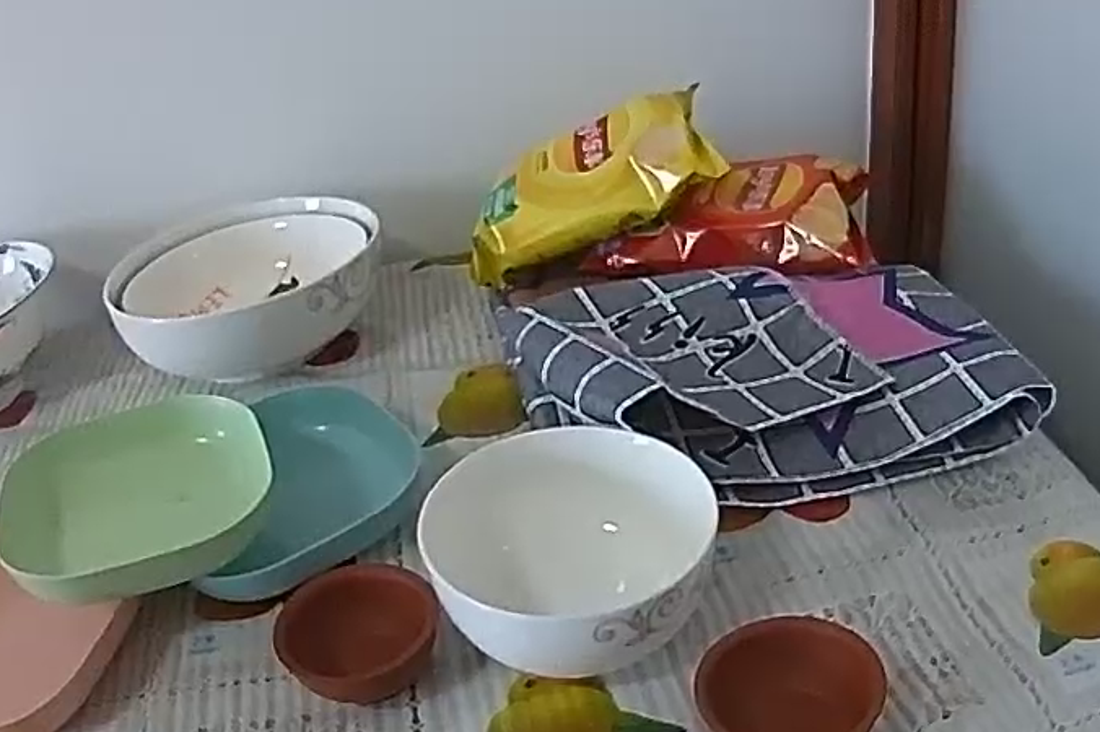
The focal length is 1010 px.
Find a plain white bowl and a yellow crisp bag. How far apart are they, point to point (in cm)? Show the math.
Plain white bowl: at (565, 544), depth ≈ 44.1 cm
Yellow crisp bag: at (620, 169), depth ≈ 63.4 cm
Difference in the image plane ≈ 22.9 cm
Depth difference = 63.4 - 44.1 = 19.3 cm
Straight-line distance = √(difference in the image plane² + depth difference²) = √(22.9² + 19.3²) = 29.9 cm
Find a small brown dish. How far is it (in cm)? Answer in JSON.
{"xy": [791, 692], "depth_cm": 37.9}
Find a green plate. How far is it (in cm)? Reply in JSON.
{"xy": [140, 500], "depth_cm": 45.5}
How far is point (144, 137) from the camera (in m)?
0.651
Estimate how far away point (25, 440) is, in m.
0.562
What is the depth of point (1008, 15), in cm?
67.0
